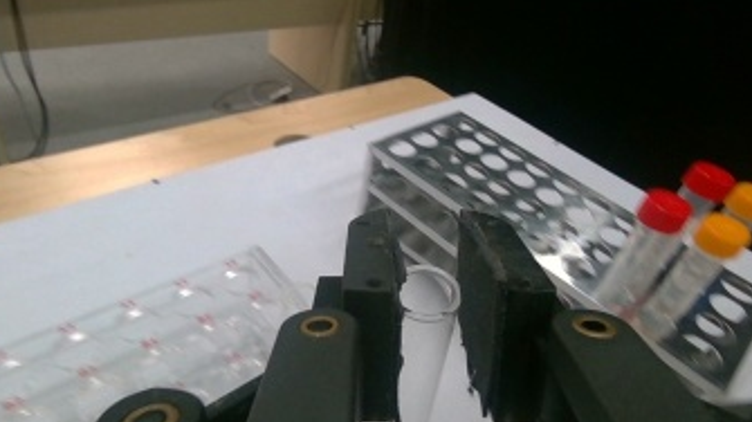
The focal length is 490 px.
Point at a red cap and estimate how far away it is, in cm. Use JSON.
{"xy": [705, 180], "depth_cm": 24.6}
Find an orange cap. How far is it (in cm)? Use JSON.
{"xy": [723, 236], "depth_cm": 22.1}
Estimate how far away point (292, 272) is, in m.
0.336
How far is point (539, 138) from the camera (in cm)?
54.6
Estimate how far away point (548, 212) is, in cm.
30.7
